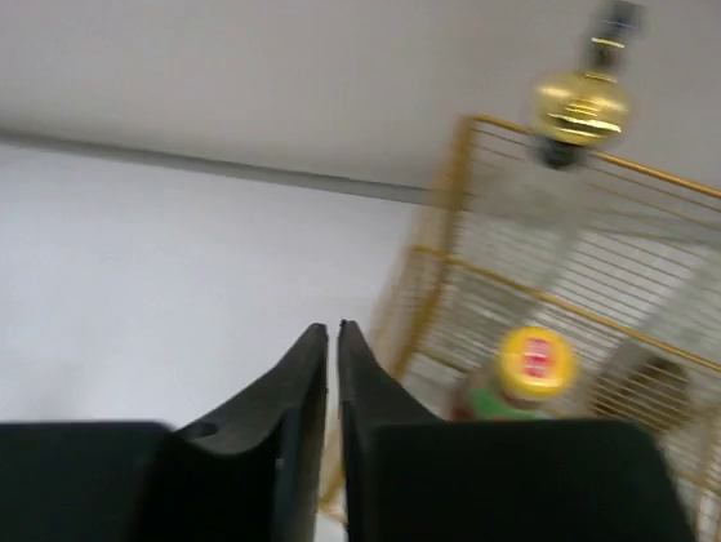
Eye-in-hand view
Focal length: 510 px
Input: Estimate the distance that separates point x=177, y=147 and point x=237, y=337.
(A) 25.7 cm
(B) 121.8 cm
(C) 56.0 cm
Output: (A) 25.7 cm
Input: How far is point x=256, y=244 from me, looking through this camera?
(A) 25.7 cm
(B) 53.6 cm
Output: (B) 53.6 cm
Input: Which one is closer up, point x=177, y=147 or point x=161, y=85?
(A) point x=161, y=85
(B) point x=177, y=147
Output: (A) point x=161, y=85
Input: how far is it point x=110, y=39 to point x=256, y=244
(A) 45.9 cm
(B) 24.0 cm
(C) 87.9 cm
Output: (B) 24.0 cm
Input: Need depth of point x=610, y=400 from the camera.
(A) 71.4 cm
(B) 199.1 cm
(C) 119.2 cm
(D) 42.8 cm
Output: (D) 42.8 cm
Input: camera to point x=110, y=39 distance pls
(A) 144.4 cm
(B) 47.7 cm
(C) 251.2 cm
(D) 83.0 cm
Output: (B) 47.7 cm
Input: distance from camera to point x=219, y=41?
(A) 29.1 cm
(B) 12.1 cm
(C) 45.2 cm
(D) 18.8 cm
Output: (C) 45.2 cm
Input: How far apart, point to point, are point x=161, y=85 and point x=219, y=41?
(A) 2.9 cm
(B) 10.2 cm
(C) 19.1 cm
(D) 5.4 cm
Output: (B) 10.2 cm
